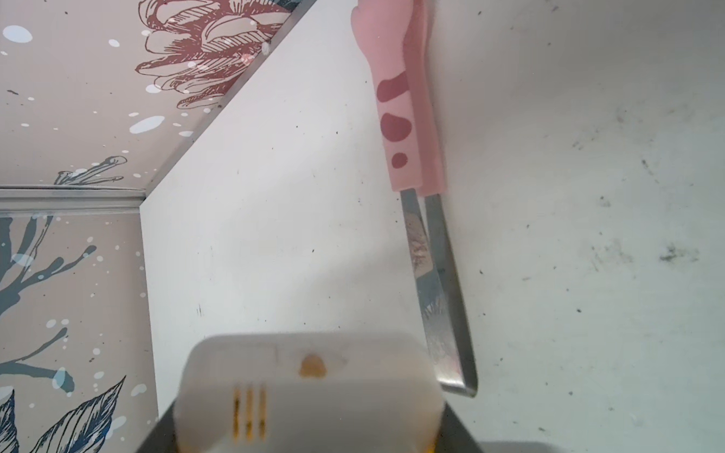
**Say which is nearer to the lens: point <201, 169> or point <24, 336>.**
point <201, 169>

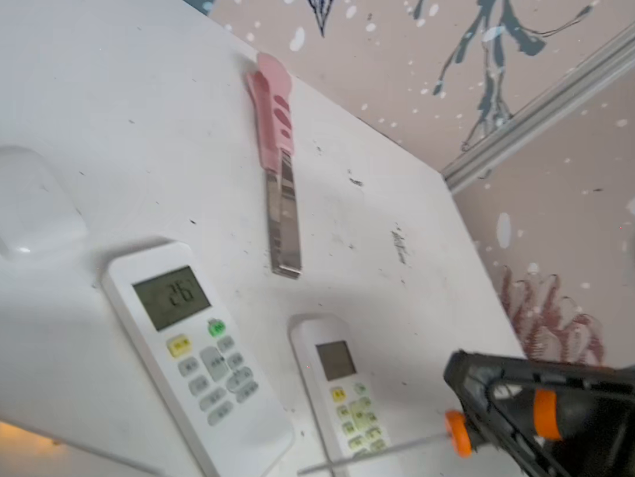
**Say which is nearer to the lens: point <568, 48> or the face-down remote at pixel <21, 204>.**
face-down remote at pixel <21, 204>

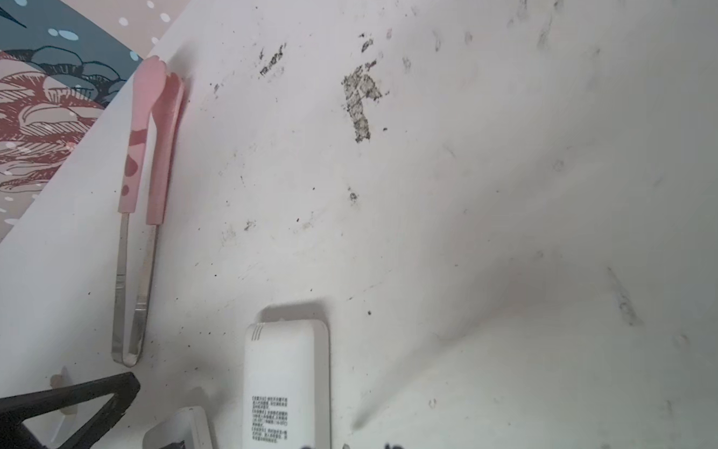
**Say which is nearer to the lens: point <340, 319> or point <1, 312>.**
point <340, 319>

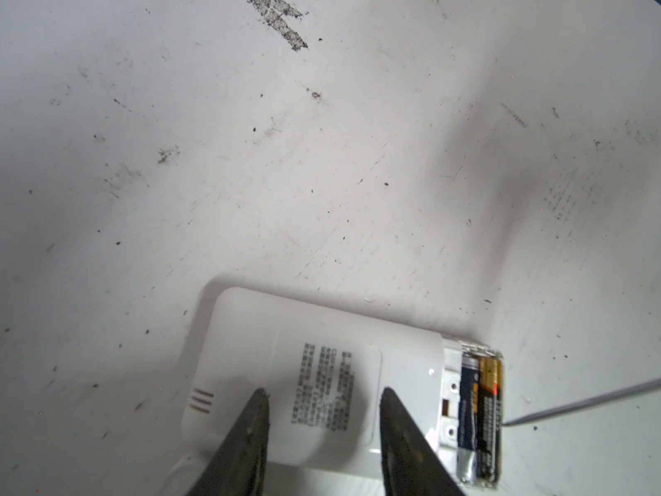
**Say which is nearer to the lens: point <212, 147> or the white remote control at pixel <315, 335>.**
white remote control at pixel <315, 335>

